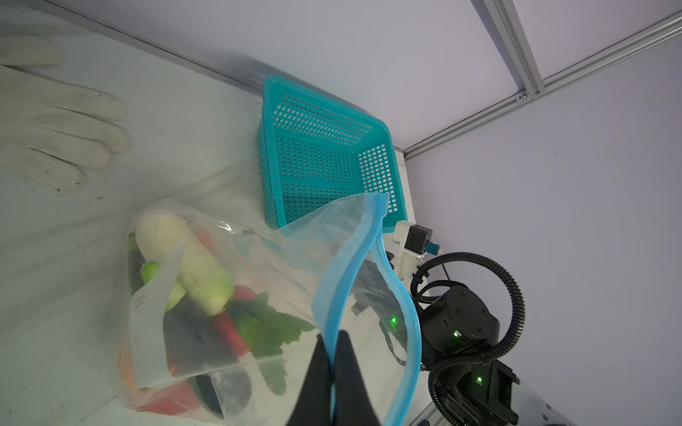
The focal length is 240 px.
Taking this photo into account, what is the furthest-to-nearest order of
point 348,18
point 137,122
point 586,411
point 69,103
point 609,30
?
point 586,411 → point 609,30 → point 348,18 → point 137,122 → point 69,103

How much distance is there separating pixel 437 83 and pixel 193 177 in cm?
55.5

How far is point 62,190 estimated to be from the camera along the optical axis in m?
0.280

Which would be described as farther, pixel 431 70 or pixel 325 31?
pixel 431 70

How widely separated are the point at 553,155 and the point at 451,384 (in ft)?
2.024

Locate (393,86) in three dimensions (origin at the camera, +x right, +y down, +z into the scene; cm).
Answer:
(13.6, -26.9, 56.5)

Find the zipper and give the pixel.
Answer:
[343,265]

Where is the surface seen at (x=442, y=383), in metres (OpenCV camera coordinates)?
(0.134, 0.203, 0.300)

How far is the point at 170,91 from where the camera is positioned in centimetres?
38.5

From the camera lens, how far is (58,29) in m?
0.309

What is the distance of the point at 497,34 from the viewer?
448 millimetres

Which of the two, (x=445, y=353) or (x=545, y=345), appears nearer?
(x=445, y=353)

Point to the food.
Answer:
(203, 272)

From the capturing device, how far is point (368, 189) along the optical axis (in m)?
0.637

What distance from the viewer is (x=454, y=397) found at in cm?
29.1

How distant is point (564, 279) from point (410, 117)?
548 millimetres

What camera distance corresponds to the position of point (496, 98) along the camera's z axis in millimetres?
665

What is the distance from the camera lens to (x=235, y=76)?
475 millimetres

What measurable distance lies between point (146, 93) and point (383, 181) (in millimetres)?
486
